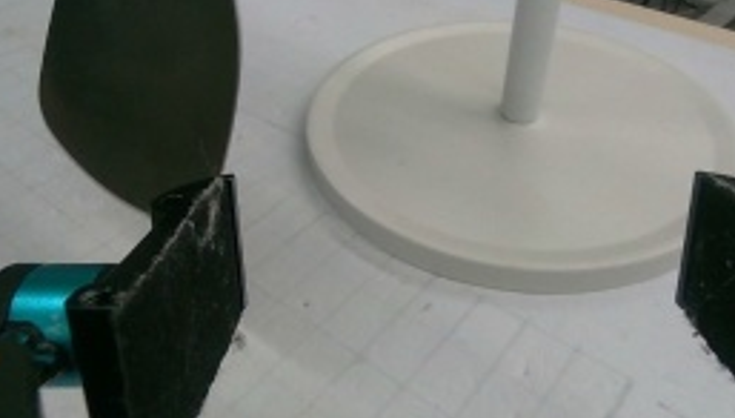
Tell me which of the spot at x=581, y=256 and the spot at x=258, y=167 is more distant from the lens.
spot at x=258, y=167
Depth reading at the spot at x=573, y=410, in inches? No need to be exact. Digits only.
8
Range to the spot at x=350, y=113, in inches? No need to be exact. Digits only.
12
